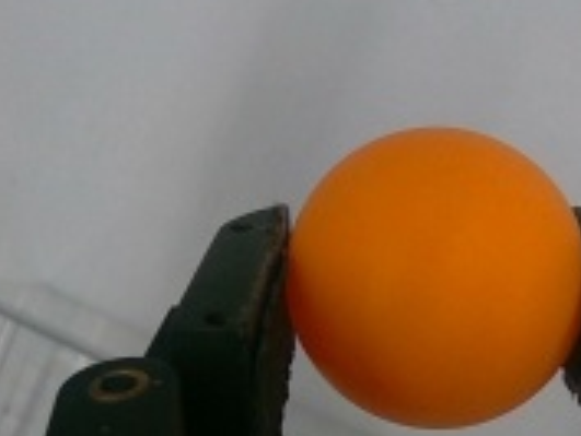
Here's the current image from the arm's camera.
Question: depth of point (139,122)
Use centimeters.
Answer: Around 31.8 cm.

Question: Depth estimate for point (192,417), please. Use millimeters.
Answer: Around 74 mm.

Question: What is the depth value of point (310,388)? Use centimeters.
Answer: Around 27.1 cm.

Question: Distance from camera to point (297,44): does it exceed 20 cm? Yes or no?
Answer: Yes.

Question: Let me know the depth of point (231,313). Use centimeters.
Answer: Around 7.5 cm.

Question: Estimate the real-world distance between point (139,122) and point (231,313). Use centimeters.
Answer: Around 25.5 cm.

